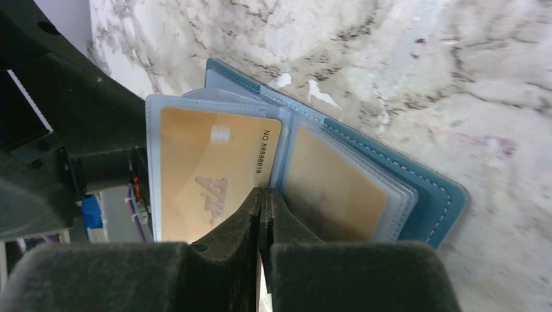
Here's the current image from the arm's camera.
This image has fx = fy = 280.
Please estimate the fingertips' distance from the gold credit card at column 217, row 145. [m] Around 0.037 m to the gold credit card at column 217, row 145.
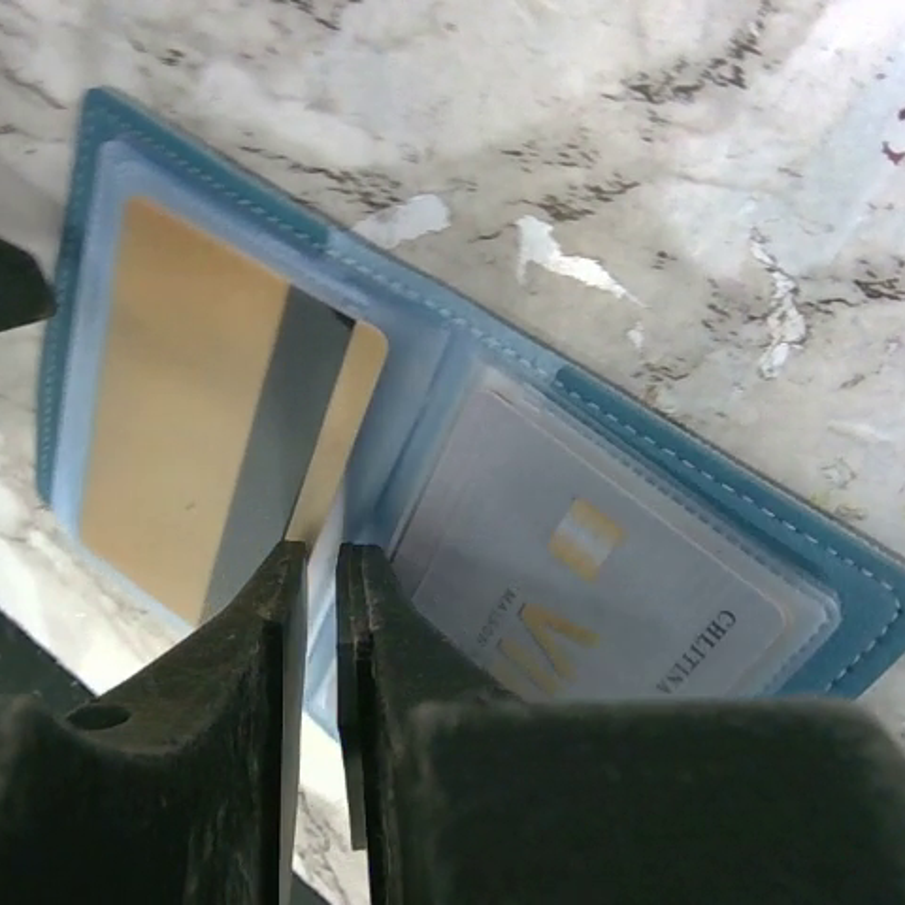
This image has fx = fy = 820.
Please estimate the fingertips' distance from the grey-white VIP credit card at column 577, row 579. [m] Around 0.047 m to the grey-white VIP credit card at column 577, row 579.
